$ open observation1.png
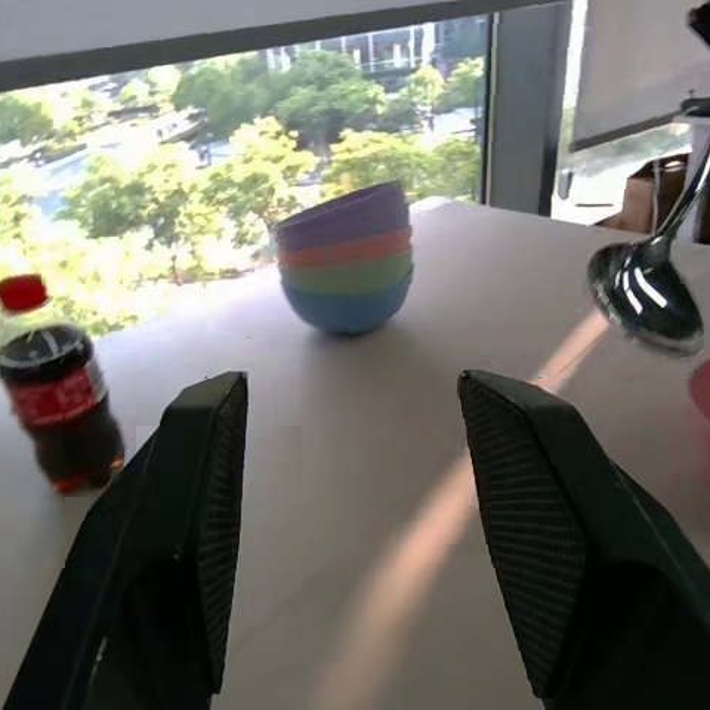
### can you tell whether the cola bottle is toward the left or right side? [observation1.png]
Left

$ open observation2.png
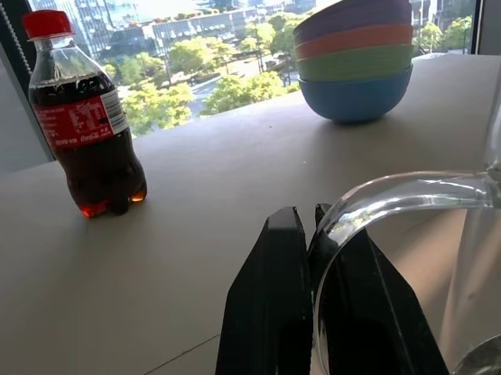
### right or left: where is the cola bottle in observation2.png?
Left

